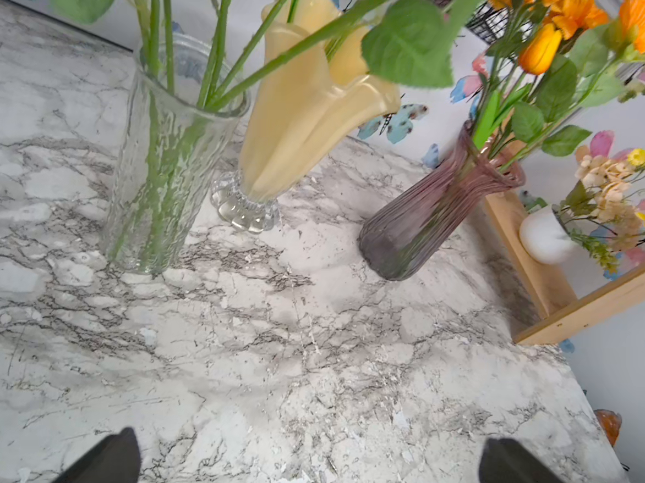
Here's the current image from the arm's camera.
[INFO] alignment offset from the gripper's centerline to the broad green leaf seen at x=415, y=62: 4.6 centimetres right / 8.1 centimetres up.
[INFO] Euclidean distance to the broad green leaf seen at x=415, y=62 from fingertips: 14.8 centimetres.
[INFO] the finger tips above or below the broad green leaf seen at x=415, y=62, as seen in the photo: Below.
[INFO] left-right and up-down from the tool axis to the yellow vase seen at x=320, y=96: 1.0 centimetres right / 5.2 centimetres up.
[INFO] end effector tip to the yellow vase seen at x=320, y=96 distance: 26.0 centimetres.
